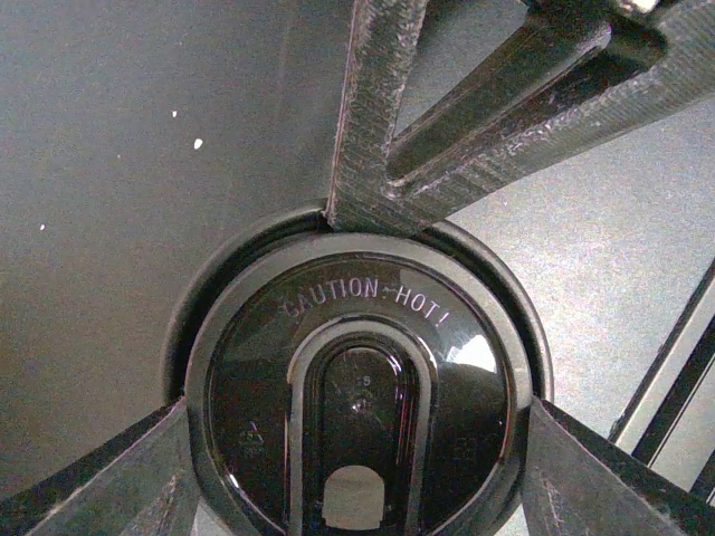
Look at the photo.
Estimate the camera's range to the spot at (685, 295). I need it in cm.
~18.7 centimetres.
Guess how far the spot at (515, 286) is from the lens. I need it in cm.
~9.6 centimetres.
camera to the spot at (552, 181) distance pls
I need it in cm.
~18.8 centimetres.
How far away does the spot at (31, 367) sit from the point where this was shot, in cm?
~19.2 centimetres.
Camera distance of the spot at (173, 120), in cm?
~19.0 centimetres.
